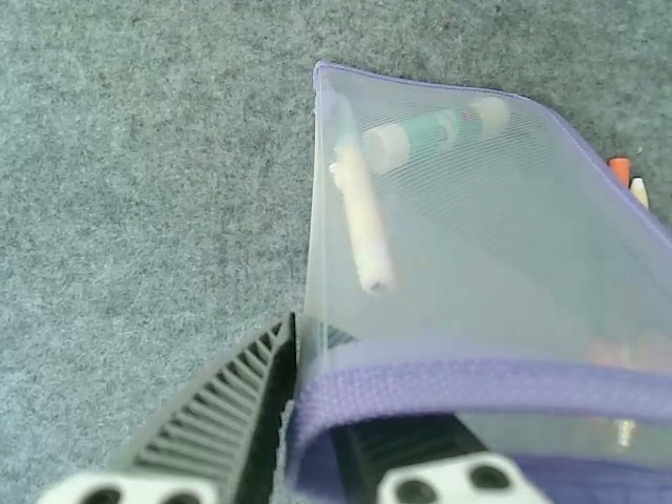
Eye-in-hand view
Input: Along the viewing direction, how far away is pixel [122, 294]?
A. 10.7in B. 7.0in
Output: A. 10.7in
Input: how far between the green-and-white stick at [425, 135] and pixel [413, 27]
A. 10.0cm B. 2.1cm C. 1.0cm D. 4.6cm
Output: A. 10.0cm
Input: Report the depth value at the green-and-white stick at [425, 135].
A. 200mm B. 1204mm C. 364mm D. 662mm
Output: A. 200mm
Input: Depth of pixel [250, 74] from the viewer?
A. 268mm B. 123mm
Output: A. 268mm
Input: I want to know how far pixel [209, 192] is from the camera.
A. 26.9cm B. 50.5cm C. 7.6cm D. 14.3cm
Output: A. 26.9cm
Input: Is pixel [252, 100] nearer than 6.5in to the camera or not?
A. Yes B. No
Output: B. No
